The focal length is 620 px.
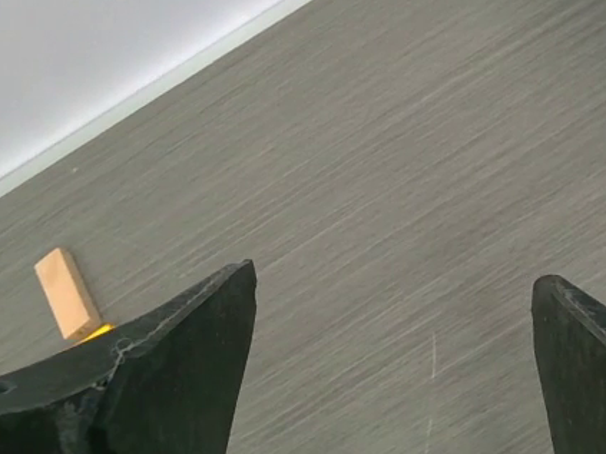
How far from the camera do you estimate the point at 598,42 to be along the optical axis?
0.41m

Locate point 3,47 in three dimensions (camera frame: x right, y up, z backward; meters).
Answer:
(-0.229, 0.139, -0.518)

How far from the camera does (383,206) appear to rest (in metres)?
0.43

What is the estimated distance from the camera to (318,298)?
0.43 m

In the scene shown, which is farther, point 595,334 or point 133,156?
point 133,156

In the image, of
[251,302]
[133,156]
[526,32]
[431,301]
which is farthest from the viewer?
[133,156]

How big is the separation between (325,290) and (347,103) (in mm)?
148

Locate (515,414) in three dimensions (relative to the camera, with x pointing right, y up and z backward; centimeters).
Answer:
(12.5, -11.1, -35.1)

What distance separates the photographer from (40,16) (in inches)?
19.88

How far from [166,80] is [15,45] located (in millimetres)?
115

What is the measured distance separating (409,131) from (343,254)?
0.10 meters

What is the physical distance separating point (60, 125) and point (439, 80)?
0.35 m

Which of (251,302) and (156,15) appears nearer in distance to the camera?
(251,302)

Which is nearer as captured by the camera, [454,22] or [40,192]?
[454,22]

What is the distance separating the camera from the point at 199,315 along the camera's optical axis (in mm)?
119

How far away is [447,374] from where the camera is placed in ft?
1.23

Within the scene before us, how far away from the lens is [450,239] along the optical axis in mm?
405

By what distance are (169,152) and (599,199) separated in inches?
13.39

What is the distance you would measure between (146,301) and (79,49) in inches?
8.60

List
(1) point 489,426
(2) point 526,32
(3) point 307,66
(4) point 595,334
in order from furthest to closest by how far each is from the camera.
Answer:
(3) point 307,66, (2) point 526,32, (1) point 489,426, (4) point 595,334

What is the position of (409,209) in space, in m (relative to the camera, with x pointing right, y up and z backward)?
(0.074, 0.012, -0.426)

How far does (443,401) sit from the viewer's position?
0.37m

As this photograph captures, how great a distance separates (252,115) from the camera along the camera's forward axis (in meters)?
0.51
